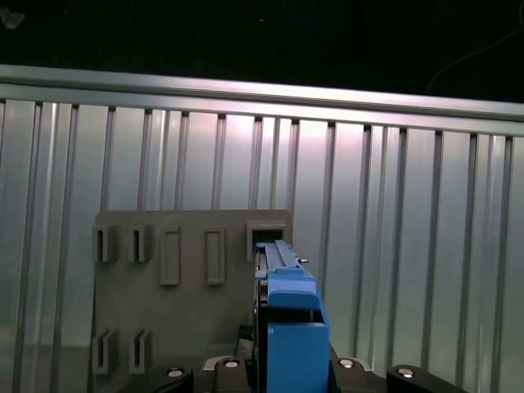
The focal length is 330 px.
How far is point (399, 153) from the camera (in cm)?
35.7
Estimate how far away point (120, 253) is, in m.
0.336
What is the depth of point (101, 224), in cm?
33.3
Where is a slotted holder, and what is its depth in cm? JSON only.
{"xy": [173, 278], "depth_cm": 33.0}
